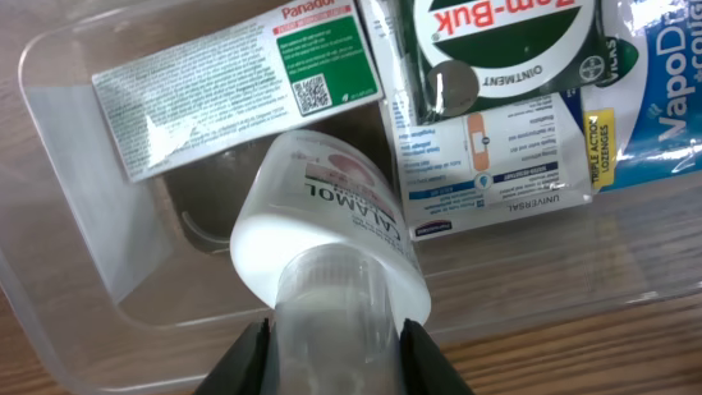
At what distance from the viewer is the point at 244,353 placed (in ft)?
0.250

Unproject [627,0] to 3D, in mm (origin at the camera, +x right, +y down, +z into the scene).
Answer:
(104, -74, 158)

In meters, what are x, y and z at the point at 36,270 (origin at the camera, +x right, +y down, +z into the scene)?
(-0.188, 0.044, 0.240)

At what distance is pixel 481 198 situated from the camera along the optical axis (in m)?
0.179

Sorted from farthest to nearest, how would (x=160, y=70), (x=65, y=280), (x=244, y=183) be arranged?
(x=65, y=280) > (x=244, y=183) > (x=160, y=70)

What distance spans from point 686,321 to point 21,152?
0.389m

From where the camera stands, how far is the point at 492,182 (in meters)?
0.177

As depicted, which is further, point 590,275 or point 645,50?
point 590,275

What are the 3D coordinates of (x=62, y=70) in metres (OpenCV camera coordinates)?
(-0.151, -0.066, 0.210)

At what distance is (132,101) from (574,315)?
263 mm

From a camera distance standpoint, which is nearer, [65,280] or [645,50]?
[645,50]

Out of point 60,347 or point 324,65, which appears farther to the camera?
point 60,347

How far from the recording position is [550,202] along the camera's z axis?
180 mm

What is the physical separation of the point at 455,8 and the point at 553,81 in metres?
0.048

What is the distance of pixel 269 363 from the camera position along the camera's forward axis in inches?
3.24

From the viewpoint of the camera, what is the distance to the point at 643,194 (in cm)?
22.3

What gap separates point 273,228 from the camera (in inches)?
4.09

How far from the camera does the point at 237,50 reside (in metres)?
0.176

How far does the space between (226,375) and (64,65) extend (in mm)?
215

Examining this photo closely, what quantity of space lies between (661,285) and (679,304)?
1.7cm

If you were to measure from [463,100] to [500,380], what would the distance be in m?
0.182

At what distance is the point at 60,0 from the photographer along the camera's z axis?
0.659 feet

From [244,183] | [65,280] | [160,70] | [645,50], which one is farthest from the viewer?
[65,280]
